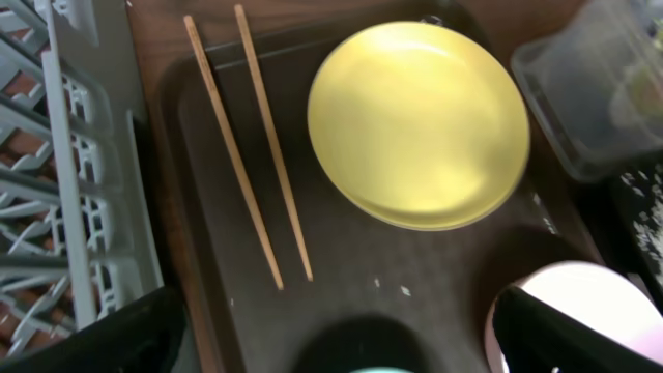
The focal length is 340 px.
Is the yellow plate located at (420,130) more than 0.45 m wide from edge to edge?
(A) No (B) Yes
(A)

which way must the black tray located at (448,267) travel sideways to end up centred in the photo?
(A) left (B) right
(A)

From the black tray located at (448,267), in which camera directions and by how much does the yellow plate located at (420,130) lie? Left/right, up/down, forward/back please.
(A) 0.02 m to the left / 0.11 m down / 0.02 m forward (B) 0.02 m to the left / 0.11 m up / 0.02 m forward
(B)

